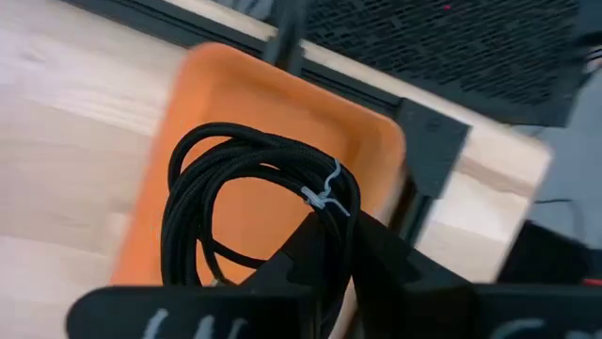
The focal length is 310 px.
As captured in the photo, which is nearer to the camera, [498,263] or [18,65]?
[18,65]

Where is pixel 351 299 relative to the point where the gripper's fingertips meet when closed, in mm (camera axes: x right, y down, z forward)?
(32, 93, 153)

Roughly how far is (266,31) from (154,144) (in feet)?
0.345

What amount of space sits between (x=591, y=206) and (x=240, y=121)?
5.852ft

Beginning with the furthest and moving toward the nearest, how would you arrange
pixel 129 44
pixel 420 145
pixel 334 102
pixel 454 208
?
pixel 454 208 → pixel 420 145 → pixel 129 44 → pixel 334 102

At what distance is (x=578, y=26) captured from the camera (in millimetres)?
545

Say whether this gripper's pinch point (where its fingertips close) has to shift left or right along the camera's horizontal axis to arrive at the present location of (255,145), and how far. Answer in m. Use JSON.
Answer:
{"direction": "left", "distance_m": 0.026}

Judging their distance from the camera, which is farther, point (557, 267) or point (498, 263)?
point (557, 267)

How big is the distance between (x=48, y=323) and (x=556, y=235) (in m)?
1.333

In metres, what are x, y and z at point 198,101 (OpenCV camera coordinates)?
(-0.069, -0.047, 0.204)

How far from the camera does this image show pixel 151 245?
22.2 cm

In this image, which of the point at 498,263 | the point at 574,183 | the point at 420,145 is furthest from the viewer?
the point at 574,183

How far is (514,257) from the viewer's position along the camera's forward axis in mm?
1066

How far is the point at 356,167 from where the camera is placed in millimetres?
214

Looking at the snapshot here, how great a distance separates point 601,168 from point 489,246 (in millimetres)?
1554

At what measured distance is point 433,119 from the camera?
0.708ft

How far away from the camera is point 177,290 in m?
0.035

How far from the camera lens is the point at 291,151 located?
0.100m

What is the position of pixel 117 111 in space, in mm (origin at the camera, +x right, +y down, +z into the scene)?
(-121, -39, 197)

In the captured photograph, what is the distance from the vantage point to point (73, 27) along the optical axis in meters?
0.183

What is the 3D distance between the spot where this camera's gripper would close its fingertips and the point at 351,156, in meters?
0.119

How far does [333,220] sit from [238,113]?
137 mm

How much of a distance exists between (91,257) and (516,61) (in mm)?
679

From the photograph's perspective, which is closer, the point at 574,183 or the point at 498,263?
the point at 498,263

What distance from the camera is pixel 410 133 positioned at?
0.215 meters

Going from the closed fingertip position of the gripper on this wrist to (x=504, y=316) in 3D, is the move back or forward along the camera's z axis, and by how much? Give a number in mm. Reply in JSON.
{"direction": "back", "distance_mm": 74}

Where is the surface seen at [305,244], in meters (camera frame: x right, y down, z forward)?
(0.001, 0.018, 0.076)
